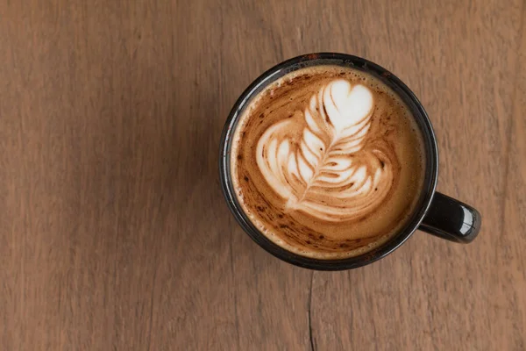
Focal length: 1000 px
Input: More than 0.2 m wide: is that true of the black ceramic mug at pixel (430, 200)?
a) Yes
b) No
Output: b) No
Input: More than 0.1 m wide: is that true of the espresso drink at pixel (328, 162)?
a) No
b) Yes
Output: a) No
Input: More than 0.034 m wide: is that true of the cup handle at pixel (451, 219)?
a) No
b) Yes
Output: a) No
